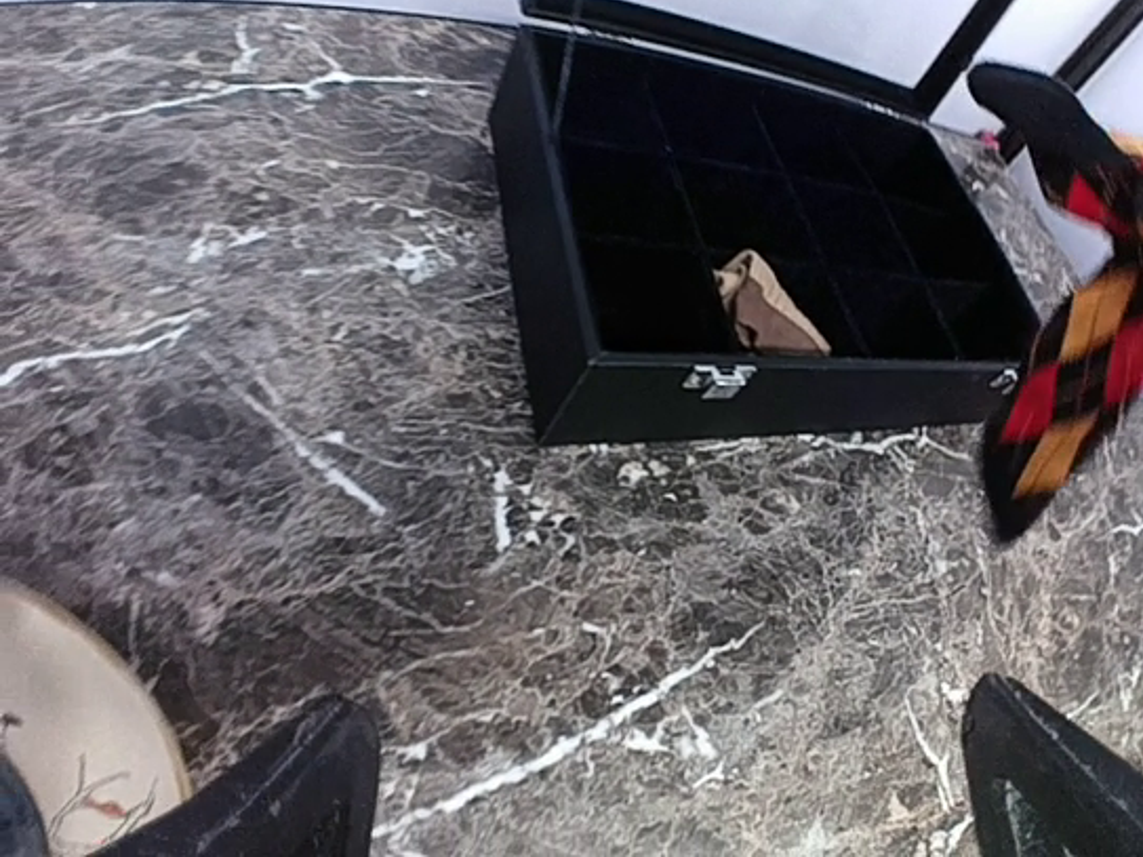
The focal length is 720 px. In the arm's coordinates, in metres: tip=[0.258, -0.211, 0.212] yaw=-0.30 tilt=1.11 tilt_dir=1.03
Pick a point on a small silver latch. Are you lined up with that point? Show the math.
Small silver latch: at (718, 384)
Spot straight below the gripper: (445, 779)
Error right in the image ≈ 0.087 m
Error up in the image ≈ 0.162 m
Image right, in the arm's axes = (cos(yaw), sin(yaw)) = (cos(-0.30), sin(-0.30)) = (0.955, -0.296)
Image up, in the arm's axes = (-sin(yaw), cos(yaw)) = (0.296, 0.955)
Move = error right × image right + error up × image up = 0.087 × (0.955, -0.296) + 0.162 × (0.296, 0.955) = (0.131, 0.129) m
New position = tip + move = (0.258, -0.211) + (0.131, 0.129) = (0.389, -0.082) m
Length of the move = √(0.131² + 0.129²) = 0.184 m
Lined up (within 0.02 m)? 0.184 ≥ 0.02, so no
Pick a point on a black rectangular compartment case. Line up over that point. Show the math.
Black rectangular compartment case: at (680, 161)
Spot straight below the gripper: (445, 779)
Error right in the image ≈ 0.082 m
Error up in the image ≈ 0.329 m
Image right, in the arm's axes = (cos(yaw), sin(yaw)) = (cos(-0.30), sin(-0.30)) = (0.955, -0.296)
Image up, in the arm's axes = (-sin(yaw), cos(yaw)) = (0.296, 0.955)
Move = error right × image right + error up × image up = 0.082 × (0.955, -0.296) + 0.329 × (0.296, 0.955) = (0.176, 0.290) m
New position = tip + move = (0.258, -0.211) + (0.176, 0.290) = (0.434, 0.079) m
Length of the move = √(0.176² + 0.290²) = 0.339 m
Lined up before the move (within 0.02 m)? 0.339 ≥ 0.02, so no
